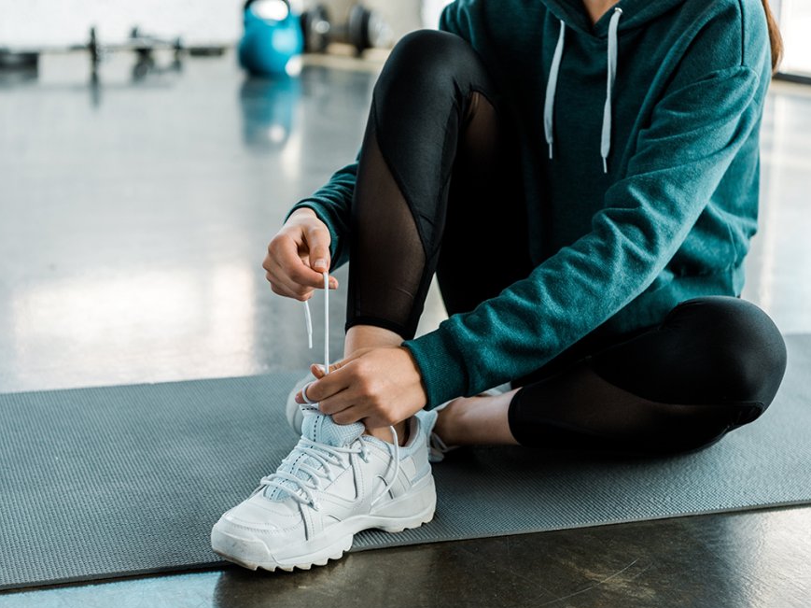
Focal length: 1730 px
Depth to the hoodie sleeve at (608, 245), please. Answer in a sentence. The range from the camera to the hoodie sleeve at (608, 245) is 1.89 m.
